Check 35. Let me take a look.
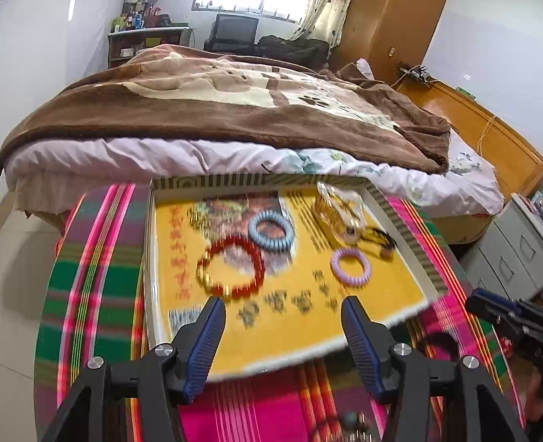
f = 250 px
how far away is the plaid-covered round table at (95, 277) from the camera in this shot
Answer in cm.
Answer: 20.2 cm
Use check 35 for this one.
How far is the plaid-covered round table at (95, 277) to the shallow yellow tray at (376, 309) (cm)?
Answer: 30.5 cm
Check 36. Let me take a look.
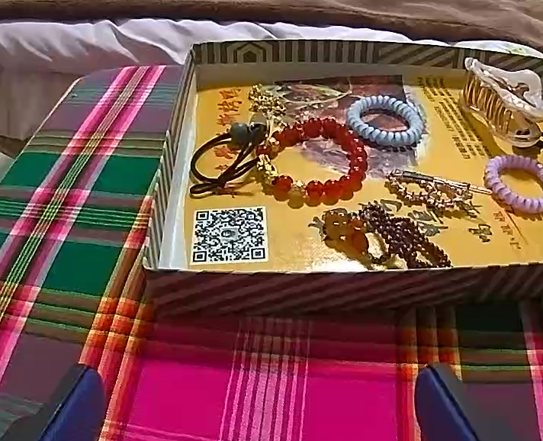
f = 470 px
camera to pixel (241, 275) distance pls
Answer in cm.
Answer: 18.7 cm
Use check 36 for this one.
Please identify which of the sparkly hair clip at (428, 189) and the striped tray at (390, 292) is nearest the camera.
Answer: The striped tray
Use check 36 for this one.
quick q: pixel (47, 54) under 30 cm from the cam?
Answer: No
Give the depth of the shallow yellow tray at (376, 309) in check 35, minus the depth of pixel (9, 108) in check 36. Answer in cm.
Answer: -34.6 cm
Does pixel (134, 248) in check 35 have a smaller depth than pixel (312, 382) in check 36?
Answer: No
